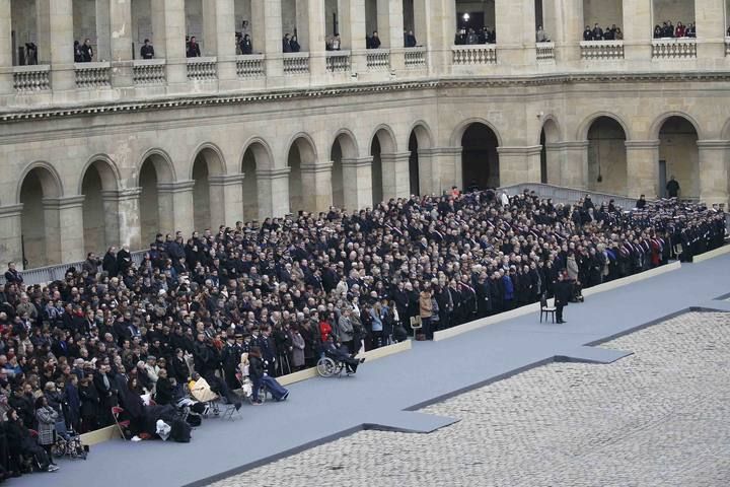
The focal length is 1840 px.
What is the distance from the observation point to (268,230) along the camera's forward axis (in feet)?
184

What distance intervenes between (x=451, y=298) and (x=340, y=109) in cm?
1914

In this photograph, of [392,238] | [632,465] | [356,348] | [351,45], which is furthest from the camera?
[351,45]

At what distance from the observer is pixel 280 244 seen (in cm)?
5466

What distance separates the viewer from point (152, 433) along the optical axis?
38312 millimetres

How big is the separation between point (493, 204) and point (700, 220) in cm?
726

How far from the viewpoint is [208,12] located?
6191 centimetres

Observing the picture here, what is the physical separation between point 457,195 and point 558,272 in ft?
42.6

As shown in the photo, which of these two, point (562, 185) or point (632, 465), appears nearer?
point (632, 465)

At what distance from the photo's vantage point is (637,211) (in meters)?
67.9

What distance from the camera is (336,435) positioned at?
38875mm

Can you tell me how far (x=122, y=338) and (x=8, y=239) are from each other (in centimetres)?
1146

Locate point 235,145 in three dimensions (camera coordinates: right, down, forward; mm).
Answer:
(-4384, -3318, 62562)

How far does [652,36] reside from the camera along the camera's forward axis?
241 feet

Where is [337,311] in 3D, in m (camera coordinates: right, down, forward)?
(-0.70, 1.71, 46.12)

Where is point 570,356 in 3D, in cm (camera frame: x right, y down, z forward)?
(518, 285, 4656)

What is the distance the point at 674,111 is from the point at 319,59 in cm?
1563

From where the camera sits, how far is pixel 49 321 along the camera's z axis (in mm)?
42625

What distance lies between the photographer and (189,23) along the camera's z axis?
65.6 m

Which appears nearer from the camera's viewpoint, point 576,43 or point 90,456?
point 90,456

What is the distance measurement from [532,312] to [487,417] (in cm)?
1291

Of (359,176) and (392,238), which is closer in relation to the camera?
(392,238)

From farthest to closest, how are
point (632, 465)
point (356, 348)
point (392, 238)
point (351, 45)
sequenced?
point (351, 45) → point (392, 238) → point (356, 348) → point (632, 465)
